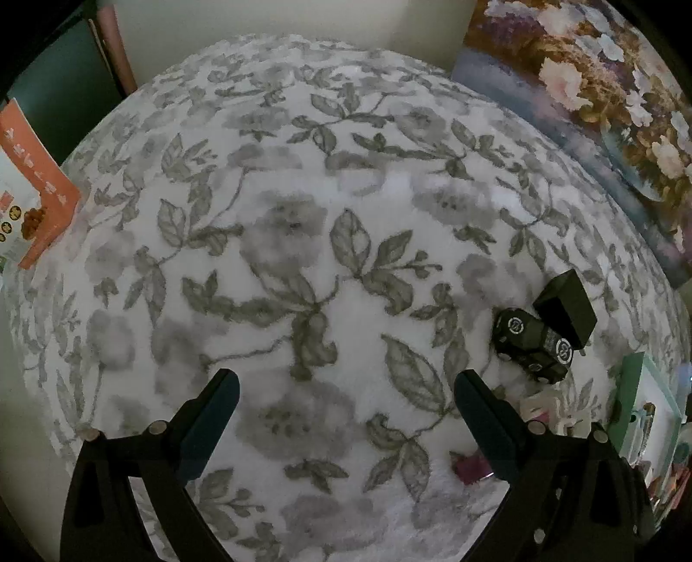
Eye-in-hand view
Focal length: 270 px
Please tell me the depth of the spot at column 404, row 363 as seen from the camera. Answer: Around 15.1 centimetres
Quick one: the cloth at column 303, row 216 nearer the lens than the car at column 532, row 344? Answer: No
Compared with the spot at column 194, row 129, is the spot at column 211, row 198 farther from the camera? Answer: No
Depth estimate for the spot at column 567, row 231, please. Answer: Around 19.0 centimetres
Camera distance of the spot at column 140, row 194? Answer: Around 18.1 centimetres
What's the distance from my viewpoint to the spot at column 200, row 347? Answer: Around 14.7 centimetres
